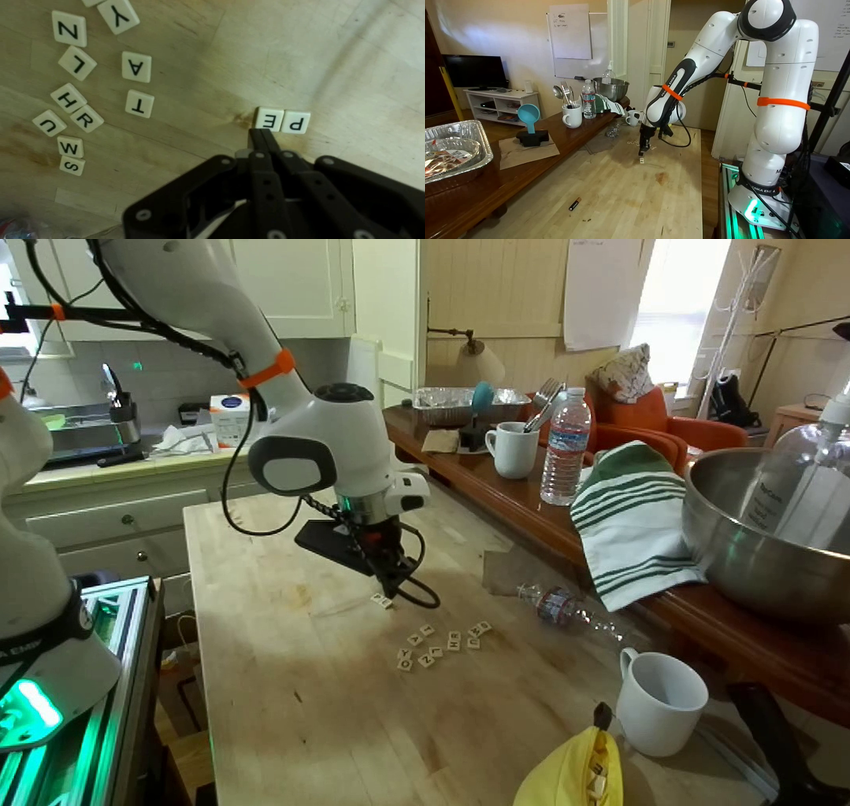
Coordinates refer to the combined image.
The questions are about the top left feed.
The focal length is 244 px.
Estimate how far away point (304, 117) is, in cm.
18.1
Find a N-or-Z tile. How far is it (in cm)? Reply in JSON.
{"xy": [70, 28], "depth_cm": 15.2}
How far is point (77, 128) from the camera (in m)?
0.198
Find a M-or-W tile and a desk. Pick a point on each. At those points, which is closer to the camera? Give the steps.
M-or-W tile: at (70, 146), depth ≈ 20.3 cm
Desk: at (212, 70), depth ≈ 16.8 cm
Comparison: 16.8 < 20.3
Answer: desk
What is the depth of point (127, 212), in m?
0.087
